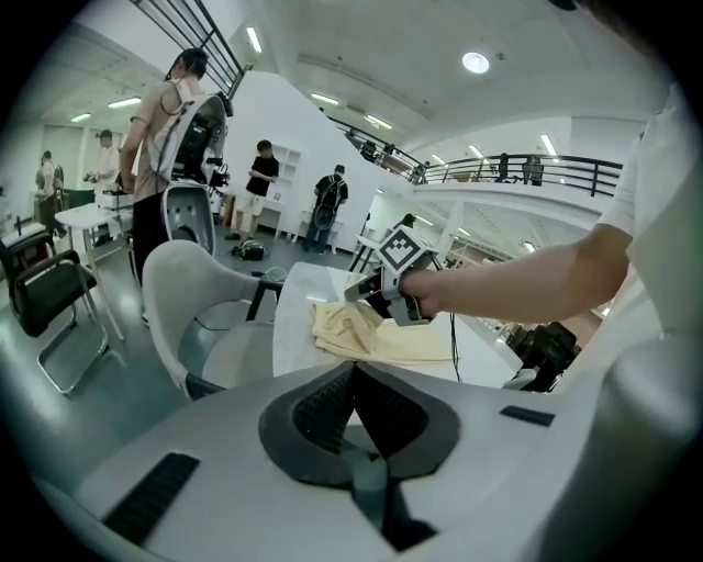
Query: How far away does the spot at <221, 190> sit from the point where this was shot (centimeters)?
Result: Close to 269.0 centimeters.
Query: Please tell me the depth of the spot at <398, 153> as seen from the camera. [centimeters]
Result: 519.1 centimeters.
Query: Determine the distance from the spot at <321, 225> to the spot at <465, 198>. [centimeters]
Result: Roughly 341.2 centimeters in a straight line.
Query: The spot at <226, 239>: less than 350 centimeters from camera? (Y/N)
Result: Y.
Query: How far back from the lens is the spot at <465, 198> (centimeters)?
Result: I'd estimate 330.0 centimeters.
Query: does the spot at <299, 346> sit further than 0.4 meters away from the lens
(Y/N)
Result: N.
